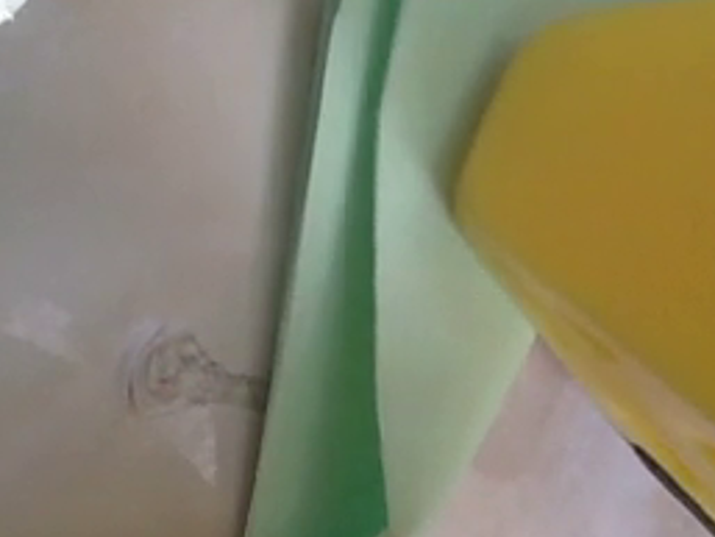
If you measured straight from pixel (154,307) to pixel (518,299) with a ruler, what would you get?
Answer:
Straight-line distance, pixel (154,307) to pixel (518,299): 2.7 centimeters.
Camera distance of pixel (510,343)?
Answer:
Pixel (510,343) appears at a camera distance of 9.4 centimeters.
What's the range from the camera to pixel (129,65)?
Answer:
From where the picture was taken, pixel (129,65) is about 6.5 centimeters away.
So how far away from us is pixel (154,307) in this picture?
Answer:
Pixel (154,307) lies at roughly 7.1 centimeters from the camera.
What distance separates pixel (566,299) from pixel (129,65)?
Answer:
Measured in 3D, the distance from pixel (566,299) to pixel (129,65) is 3.0 centimeters.
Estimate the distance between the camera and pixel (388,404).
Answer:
The picture puts pixel (388,404) at a depth of 8.7 centimeters.
